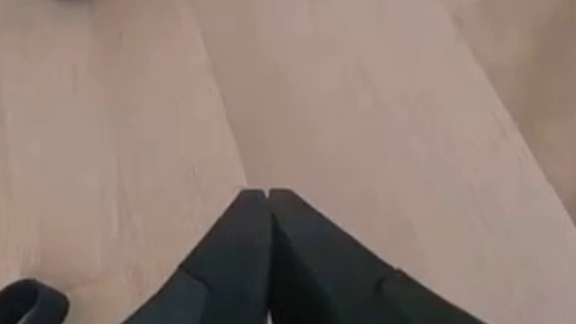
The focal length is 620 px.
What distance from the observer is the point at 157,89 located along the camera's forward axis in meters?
0.252

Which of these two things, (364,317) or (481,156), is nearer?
(364,317)

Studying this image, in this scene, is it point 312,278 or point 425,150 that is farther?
point 425,150

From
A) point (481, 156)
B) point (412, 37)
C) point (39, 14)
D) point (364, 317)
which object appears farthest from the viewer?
point (39, 14)

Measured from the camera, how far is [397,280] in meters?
0.077

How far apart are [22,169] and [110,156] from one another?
40mm

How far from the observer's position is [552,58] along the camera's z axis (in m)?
0.229

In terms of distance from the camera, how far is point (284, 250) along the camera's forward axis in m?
0.090

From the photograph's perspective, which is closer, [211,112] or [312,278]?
[312,278]

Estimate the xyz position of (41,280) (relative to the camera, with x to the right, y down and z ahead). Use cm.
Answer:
(-9.3, 4.5, 22.6)

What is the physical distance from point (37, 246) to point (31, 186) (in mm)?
26

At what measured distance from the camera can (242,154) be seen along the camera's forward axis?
234 millimetres

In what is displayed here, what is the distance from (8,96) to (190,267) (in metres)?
0.221

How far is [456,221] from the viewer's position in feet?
0.696

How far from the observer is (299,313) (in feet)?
0.282

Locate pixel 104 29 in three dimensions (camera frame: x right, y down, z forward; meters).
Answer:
(-0.083, -0.059, 0.269)

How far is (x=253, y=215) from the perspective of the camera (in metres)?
0.098

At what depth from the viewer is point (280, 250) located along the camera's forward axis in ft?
0.304

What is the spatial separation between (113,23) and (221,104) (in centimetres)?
7.0

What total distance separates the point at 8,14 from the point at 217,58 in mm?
114

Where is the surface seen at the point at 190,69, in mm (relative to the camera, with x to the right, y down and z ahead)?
(-41, -38, 253)

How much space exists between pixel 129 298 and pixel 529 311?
0.423ft

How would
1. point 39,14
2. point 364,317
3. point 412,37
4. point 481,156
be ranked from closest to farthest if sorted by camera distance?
1. point 364,317
2. point 481,156
3. point 412,37
4. point 39,14
